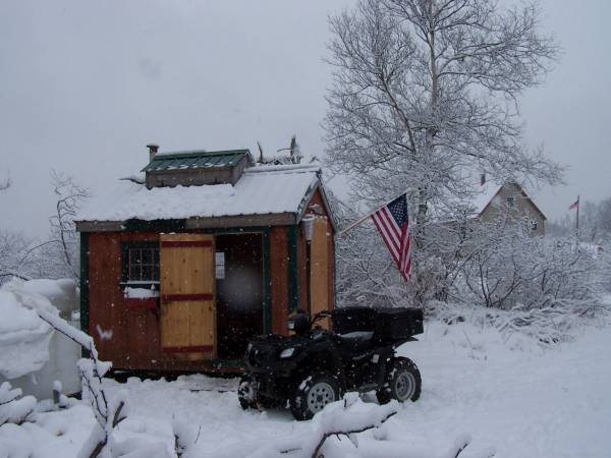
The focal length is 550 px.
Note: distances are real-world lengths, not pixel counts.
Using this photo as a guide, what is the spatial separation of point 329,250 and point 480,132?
274 inches

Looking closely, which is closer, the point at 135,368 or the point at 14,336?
the point at 14,336

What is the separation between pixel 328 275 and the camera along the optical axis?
11.1 metres

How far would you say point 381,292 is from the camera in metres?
14.8

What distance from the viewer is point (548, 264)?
44.3 feet

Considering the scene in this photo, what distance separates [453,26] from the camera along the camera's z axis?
16312mm

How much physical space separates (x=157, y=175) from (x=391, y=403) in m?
9.23

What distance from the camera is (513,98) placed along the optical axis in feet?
52.5

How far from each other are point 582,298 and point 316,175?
8500 millimetres

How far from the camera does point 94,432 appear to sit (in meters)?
1.41

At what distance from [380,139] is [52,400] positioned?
13.1m

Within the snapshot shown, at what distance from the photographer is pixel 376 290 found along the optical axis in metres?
15.2

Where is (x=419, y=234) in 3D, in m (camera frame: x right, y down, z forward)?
(3.01, 0.15, 14.62)

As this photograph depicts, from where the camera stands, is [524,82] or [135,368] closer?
[135,368]

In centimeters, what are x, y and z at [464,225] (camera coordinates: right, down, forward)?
(419, -9, 1450)

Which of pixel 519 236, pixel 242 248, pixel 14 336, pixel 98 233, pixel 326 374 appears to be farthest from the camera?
pixel 519 236

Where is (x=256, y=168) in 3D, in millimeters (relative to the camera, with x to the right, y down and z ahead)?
(-937, -1149, 10469)

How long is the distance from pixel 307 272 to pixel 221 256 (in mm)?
2788

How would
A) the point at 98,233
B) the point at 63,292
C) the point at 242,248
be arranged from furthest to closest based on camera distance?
1. the point at 242,248
2. the point at 98,233
3. the point at 63,292

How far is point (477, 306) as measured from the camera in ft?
44.5

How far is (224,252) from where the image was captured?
11.5 meters

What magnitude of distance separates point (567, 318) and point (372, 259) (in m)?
5.05

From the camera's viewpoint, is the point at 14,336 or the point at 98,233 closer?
the point at 14,336
